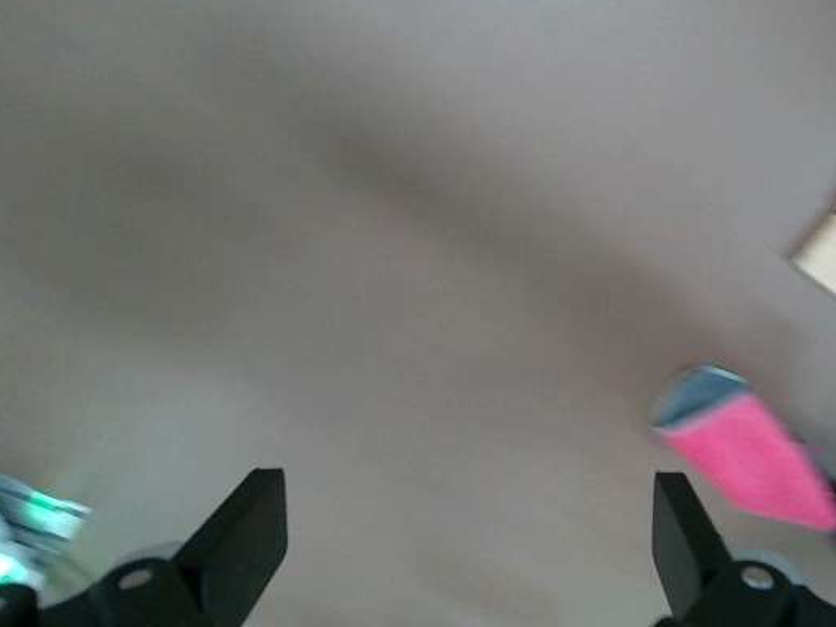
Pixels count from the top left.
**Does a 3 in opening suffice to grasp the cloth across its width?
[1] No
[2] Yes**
[1] No

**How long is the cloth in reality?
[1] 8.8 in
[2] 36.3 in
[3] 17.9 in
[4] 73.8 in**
[1] 8.8 in

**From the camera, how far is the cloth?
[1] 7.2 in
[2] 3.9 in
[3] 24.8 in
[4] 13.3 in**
[3] 24.8 in

